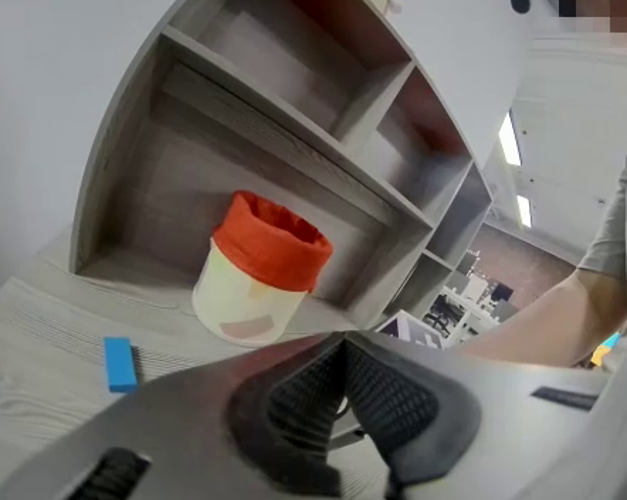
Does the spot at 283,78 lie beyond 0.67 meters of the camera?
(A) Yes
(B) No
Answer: (B)
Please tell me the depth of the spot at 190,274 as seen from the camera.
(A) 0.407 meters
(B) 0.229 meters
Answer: (A)
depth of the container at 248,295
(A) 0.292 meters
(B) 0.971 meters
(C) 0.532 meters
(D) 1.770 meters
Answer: (A)
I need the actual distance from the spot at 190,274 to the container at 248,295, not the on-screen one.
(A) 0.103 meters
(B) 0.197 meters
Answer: (B)
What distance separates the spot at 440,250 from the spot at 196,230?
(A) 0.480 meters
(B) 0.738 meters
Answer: (B)
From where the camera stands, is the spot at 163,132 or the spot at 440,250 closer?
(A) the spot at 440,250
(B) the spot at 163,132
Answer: (B)
